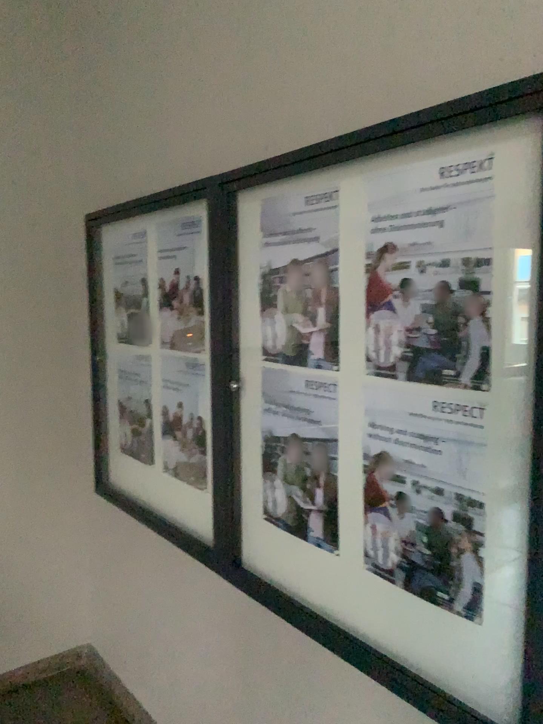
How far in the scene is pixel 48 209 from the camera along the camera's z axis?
8.36 feet

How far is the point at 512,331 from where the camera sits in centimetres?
102

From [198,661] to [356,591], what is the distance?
913 mm

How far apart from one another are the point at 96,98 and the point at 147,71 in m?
0.45

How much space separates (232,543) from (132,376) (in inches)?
31.3

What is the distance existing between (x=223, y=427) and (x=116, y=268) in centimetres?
89

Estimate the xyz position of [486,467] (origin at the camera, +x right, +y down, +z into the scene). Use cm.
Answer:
(38, 20, 107)

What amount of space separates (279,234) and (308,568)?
2.73 ft

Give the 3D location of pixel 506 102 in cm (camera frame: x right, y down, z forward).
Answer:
(36, -39, 93)

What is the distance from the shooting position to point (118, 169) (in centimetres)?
225

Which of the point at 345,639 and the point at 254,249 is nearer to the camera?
the point at 345,639

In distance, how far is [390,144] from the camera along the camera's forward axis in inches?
45.9

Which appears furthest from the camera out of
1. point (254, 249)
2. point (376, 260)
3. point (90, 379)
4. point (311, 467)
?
point (90, 379)

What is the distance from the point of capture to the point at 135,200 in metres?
2.11

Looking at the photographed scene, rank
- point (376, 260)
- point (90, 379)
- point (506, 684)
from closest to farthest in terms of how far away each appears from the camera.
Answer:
point (506, 684), point (376, 260), point (90, 379)

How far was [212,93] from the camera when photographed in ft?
5.60

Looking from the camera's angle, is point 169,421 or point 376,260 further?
point 169,421

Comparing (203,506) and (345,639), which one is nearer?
(345,639)

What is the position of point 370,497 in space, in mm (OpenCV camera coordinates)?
(217, 312, 1307)

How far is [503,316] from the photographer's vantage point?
103cm

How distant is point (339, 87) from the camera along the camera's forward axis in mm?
1307

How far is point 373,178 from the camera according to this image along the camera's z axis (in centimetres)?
124

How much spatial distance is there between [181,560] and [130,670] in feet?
2.56
